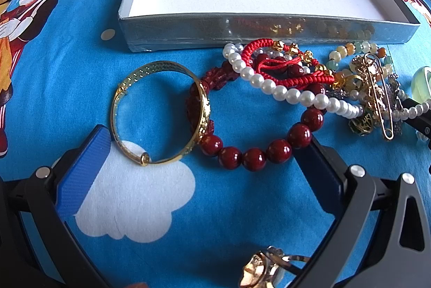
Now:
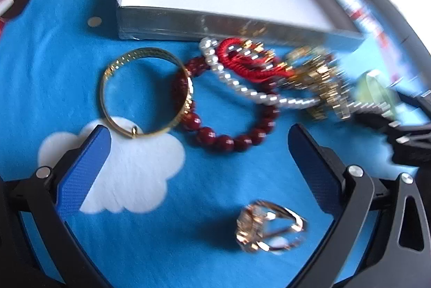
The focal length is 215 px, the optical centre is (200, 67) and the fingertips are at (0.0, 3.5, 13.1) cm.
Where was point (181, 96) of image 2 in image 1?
[194, 118]
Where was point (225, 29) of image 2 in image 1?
[253, 31]
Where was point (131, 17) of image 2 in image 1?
[137, 28]
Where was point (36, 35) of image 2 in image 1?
[51, 53]
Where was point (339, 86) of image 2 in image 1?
[393, 89]
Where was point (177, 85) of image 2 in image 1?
[191, 103]
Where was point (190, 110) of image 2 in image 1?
[207, 134]
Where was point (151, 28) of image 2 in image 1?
[162, 37]
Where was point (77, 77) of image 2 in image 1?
[87, 97]
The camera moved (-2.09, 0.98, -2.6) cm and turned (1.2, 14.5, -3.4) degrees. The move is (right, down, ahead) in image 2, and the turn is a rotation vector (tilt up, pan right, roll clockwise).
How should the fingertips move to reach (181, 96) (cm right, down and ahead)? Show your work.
In image 1: (194, 118)
Lens distortion: small
Corrected for the turn = (194, 118) rotated by (-1.2, -14.5, 3.4) degrees = (134, 123)
Parallax in x = 134 - 181 = -47 px
Pixels from centre = 134 - 200 = -66 px
Depth = (focal length * move right - pixels from centre * move ahead) / parallax = (215 * (-2.09) - (-66) * (-2.6)) / (-47) = (-449.35 - 171.6) / (-47) = -620.95 / (-47) = 13.2 cm
Right of the camera = (x - centre x) * depth / focal length = (181 - 200) * 13.2 / 215 = -1.2 cm
Down from the camera = (y - centre y) * depth / focal length = (96 - 67) * 13.2 / 215 = 1.8 cm
Offset = (right, down, depth) - fingertips = (-1.2, 1.8, 13.2) - (0.0, 3.5, 13.1) = (-1.2, -1.7, 0.1) cm
Between the fingers? maybe
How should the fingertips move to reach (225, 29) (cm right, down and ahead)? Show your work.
In image 1: (253, 31)
Lens distortion: small
Corrected for the turn = (253, 31) rotated by (-1.2, -14.5, 3.4) degrees = (199, 38)
Parallax in x = 199 - 225 = -26 px
Pixels from centre = 199 - 200 = -1 px
Depth = (focal length * move right - pixels from centre * move ahead) / parallax = (215 * (-2.09) - (-1) * (-2.6)) / (-26) = (-449.35 - 2.6) / (-26) = -451.95 / (-26) = 17.4 cm
Right of the camera = (x - centre x) * depth / focal length = (225 - 200) * 17.4 / 215 = 2.0 cm
Down from the camera = (y - centre y) * depth / focal length = (29 - 67) * 17.4 / 215 = -3.1 cm
Offset = (right, down, depth) - fingertips = (2.0, -3.1, 17.4) - (0.0, 3.5, 13.1) = (2.0, -6.6, 4.3) cm
Between the fingers? no
